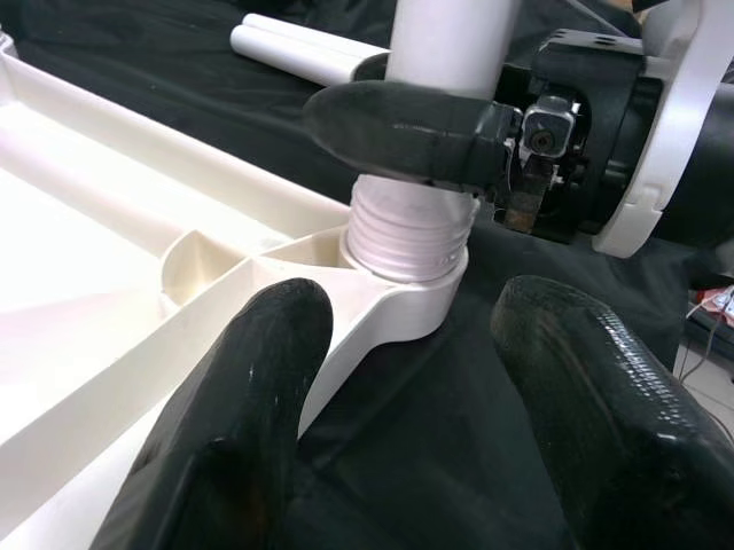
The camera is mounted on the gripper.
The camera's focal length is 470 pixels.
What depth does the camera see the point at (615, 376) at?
2.5in
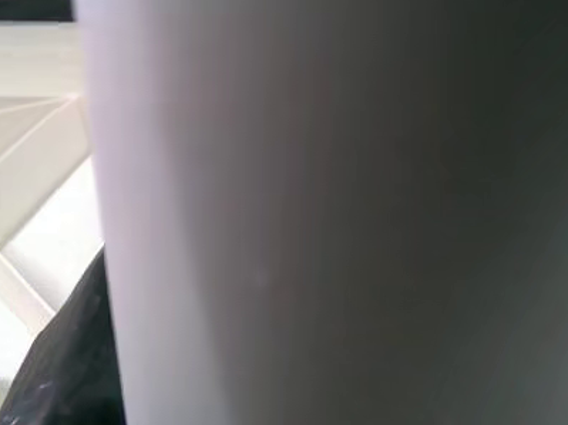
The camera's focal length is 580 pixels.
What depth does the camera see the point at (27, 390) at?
2.6in
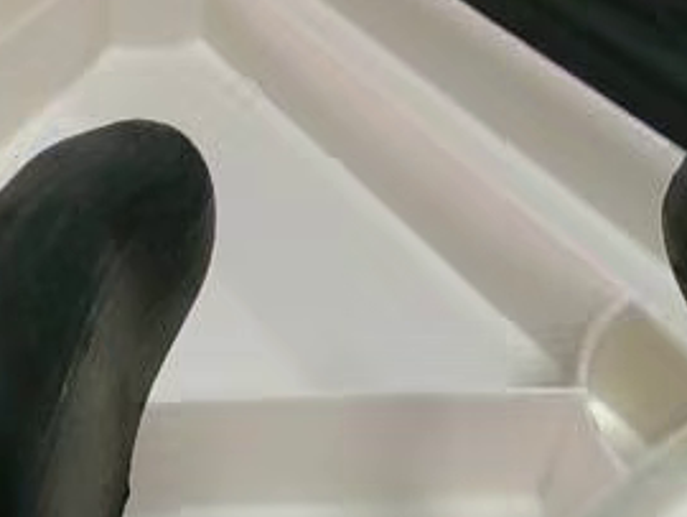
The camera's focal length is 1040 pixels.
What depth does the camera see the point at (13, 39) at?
11.5in
